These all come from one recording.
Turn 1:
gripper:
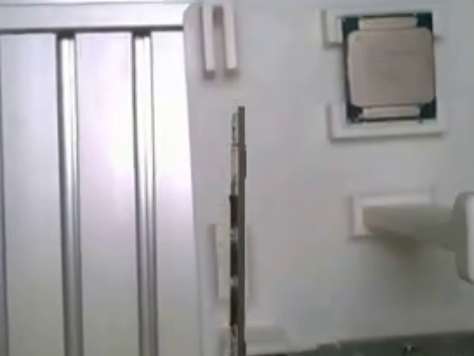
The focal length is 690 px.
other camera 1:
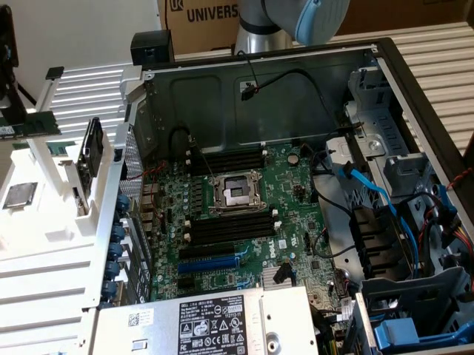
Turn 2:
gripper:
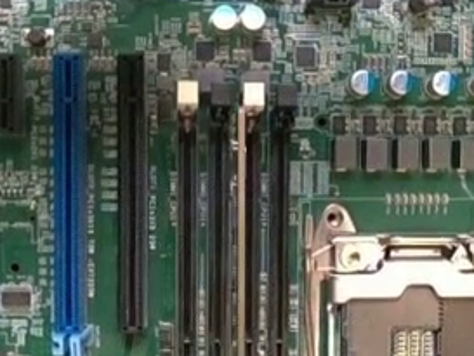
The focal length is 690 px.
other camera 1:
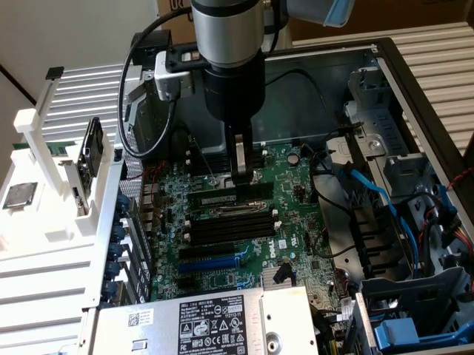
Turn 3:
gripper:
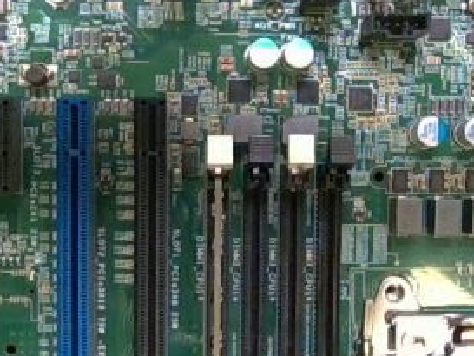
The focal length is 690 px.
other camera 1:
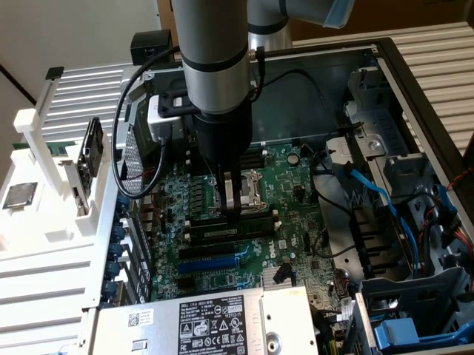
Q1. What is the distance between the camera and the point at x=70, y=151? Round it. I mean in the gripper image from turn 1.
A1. 35cm

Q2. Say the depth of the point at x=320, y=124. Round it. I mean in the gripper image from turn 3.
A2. 19cm

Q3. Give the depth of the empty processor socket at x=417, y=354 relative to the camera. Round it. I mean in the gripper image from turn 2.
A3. 24cm

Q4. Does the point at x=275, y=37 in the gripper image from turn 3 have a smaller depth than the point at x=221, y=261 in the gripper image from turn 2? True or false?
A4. True

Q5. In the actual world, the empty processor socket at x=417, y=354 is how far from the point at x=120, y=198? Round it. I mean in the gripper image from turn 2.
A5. 11cm

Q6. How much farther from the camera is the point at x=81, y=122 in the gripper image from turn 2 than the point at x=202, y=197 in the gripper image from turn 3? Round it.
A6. 3cm

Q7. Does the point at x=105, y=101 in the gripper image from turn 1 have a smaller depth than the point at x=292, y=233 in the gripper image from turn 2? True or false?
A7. False

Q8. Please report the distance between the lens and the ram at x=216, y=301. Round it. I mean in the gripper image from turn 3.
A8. 19cm

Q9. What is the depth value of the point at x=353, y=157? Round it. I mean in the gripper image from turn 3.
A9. 17cm

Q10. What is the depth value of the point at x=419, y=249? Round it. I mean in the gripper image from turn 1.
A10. 35cm

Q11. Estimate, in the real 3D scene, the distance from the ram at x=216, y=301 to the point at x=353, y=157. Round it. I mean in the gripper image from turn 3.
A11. 5cm

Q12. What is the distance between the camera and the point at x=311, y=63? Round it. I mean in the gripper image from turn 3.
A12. 19cm

